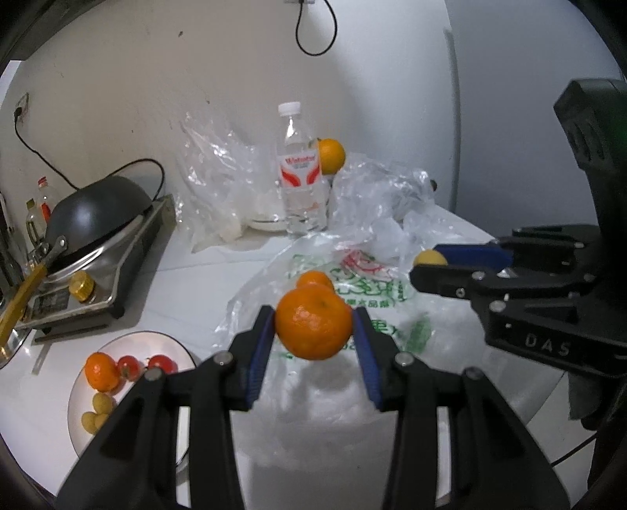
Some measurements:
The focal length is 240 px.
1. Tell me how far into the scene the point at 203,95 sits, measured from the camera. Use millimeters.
474 mm
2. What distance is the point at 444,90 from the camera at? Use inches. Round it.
24 in
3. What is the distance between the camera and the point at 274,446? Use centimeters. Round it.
14 cm
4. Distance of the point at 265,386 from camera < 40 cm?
Yes
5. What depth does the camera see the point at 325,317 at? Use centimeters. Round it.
11 cm
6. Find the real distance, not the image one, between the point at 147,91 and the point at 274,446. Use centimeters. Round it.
75 cm
